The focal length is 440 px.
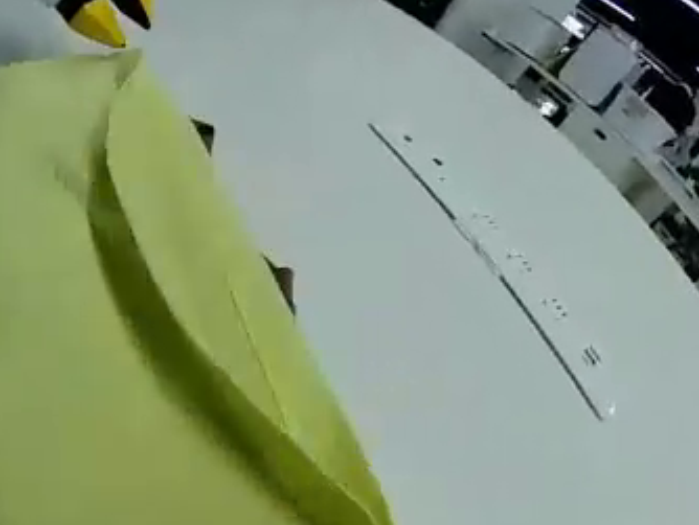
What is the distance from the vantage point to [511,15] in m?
2.397

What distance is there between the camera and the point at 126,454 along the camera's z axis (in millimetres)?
109

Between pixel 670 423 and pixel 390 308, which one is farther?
pixel 670 423

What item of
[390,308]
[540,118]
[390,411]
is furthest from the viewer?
[540,118]

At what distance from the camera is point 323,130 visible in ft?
1.031

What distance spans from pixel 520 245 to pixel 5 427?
0.334m

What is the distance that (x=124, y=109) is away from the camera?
8.55 inches

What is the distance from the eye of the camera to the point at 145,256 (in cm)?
15.4

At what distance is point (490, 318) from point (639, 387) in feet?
0.500

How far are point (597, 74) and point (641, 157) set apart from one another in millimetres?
474

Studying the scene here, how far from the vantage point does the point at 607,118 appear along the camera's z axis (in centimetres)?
184.8

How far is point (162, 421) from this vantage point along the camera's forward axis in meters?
0.121

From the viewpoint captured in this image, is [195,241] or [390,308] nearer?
[195,241]

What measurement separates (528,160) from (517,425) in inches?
15.96

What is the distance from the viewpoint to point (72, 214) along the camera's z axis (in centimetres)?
16.2

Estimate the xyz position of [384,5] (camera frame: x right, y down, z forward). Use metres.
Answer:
(0.078, -0.673, 1.000)

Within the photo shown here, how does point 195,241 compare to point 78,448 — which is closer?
point 78,448

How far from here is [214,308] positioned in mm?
152

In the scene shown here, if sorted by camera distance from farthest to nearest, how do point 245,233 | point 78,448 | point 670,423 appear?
point 670,423 > point 245,233 > point 78,448

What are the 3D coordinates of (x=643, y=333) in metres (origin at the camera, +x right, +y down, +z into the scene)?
(0.272, 0.054, 0.341)

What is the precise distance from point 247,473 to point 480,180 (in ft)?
1.083

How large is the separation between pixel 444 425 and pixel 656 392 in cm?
23.7

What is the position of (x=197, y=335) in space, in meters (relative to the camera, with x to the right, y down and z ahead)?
(-0.051, 0.023, 0.141)
